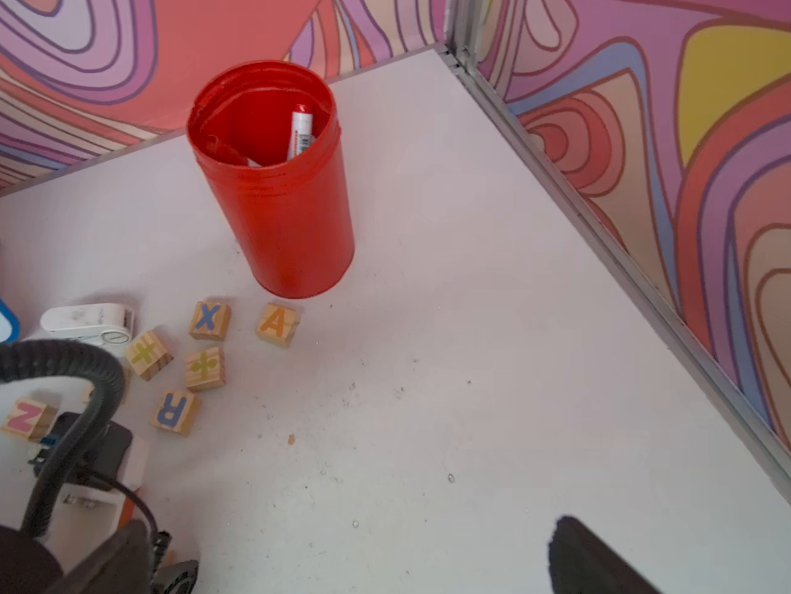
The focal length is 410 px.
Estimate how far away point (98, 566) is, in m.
0.078
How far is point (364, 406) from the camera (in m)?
0.346
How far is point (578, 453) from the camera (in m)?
0.317
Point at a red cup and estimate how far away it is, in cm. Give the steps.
Position in the image: (282, 202)
Edge pixels: (218, 202), (341, 156)
Apparent size = √((341 - 218)² + (202 - 156)²) = 131 px
Actual size ≈ 9.4 cm
Depth = focal length × actual size / apparent size = 410 × 9.4 / 131 = 29.4 cm
